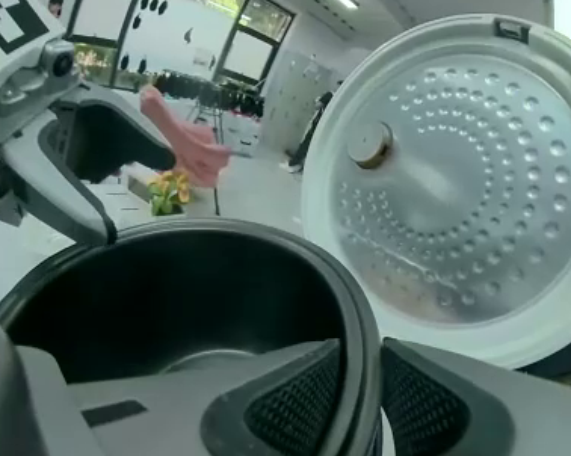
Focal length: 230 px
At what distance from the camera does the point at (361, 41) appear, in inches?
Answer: I'd say 144.5 in.
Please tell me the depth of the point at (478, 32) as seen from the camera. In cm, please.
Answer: Depth: 9.1 cm.
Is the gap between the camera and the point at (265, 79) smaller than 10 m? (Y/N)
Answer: Y
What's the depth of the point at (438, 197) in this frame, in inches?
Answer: About 5.1 in.
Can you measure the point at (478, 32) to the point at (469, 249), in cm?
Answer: Around 16.0 cm.
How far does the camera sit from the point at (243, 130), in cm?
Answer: Around 361.7 cm.
